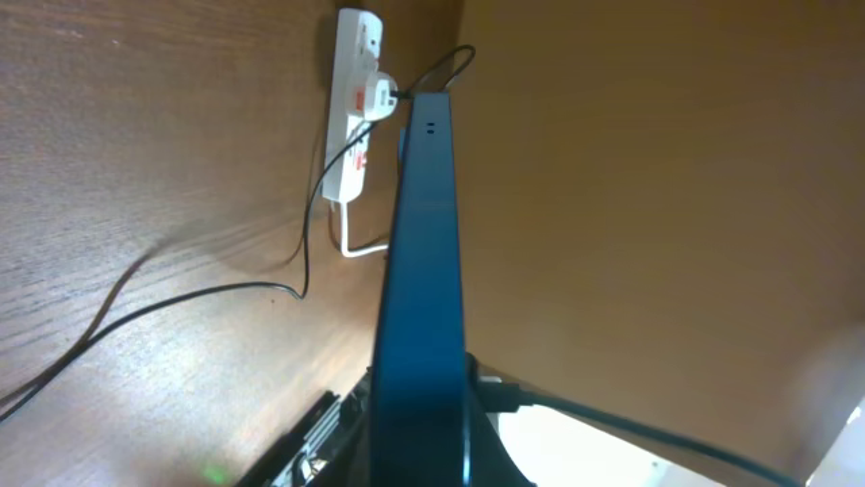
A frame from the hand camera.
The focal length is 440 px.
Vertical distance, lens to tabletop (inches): 11
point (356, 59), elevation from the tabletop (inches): 1
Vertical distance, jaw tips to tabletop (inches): 10
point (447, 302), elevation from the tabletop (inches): 10
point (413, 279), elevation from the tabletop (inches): 10
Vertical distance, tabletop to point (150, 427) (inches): 0
